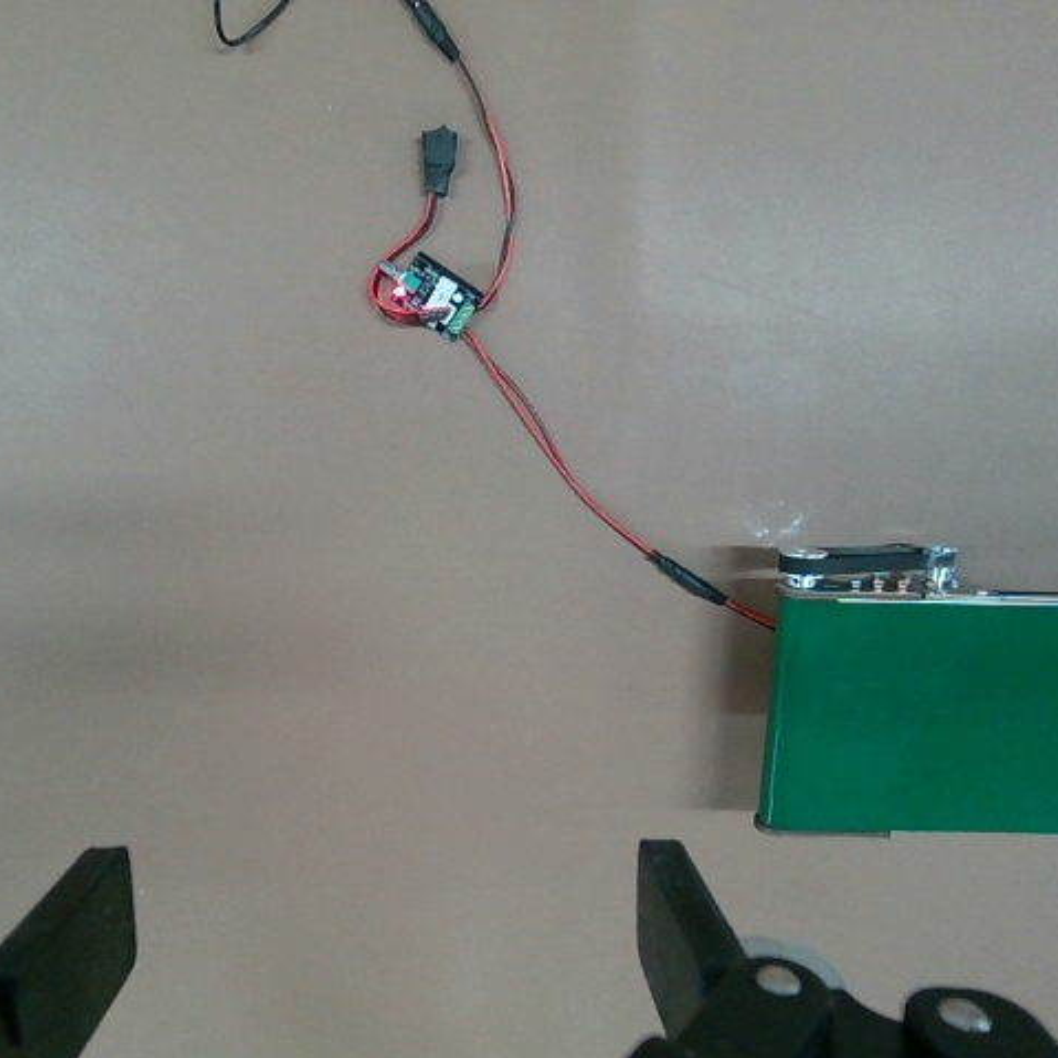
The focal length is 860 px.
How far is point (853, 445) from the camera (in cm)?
56.1
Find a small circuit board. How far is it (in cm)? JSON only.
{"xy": [434, 288], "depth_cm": 53.0}
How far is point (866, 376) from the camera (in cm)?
55.3
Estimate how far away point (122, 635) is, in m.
0.581
